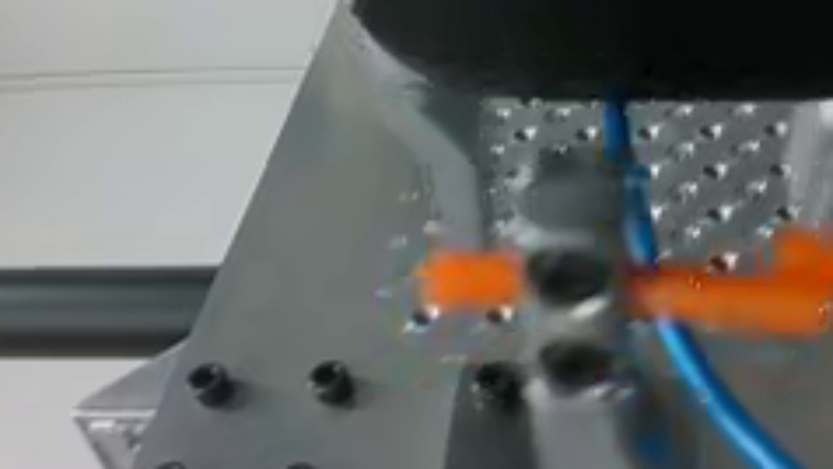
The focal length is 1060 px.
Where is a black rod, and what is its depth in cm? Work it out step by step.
Location: (50, 313)
Edges: (13, 272), (14, 356)
Apparent size = √((14 - 13)² + (356 - 272)²) = 84 px
Actual size ≈ 2.7 cm
Distance = focal length · actual size / apparent size = 1060 · 2.7 / 84 = 34.1 cm
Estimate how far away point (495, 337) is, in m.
0.276
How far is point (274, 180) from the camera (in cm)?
33.5
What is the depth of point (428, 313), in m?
0.284
